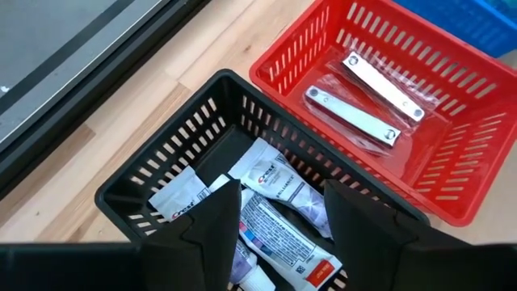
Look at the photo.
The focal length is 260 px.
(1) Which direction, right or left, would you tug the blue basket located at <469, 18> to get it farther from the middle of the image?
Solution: right
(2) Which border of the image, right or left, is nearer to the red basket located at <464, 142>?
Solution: right
